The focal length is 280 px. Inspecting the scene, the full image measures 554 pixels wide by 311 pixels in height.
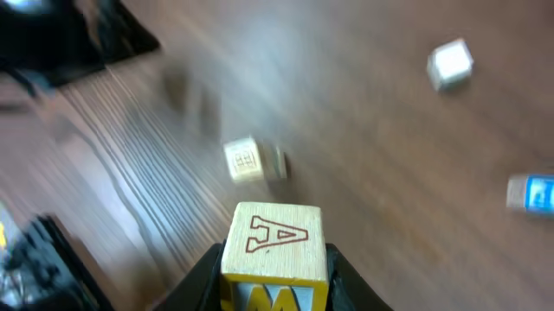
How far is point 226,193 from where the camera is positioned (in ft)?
1.21

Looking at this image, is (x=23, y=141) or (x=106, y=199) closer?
(x=106, y=199)

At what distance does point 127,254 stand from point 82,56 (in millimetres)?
274

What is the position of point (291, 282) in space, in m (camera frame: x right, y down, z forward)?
(0.005, 0.034, 0.075)

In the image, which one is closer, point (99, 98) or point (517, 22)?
point (517, 22)

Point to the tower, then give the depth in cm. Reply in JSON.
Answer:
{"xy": [245, 160], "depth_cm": 27.0}

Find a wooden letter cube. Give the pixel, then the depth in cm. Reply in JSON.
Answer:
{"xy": [274, 242], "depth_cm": 8.3}

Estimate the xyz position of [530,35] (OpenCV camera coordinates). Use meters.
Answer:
(0.281, -0.131, 0.306)

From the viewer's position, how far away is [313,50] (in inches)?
14.20

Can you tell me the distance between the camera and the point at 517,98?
0.30 metres

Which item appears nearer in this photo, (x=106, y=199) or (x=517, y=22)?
(x=517, y=22)

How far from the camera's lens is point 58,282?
0.38 meters

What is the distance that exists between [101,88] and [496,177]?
1.769ft

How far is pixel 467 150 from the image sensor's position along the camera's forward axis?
30.9 cm

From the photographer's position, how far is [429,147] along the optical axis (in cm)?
31.8

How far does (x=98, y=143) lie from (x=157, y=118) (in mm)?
107

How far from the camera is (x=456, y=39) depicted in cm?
32.3

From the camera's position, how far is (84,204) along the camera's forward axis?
1.367 feet

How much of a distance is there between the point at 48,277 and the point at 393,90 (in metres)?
0.52
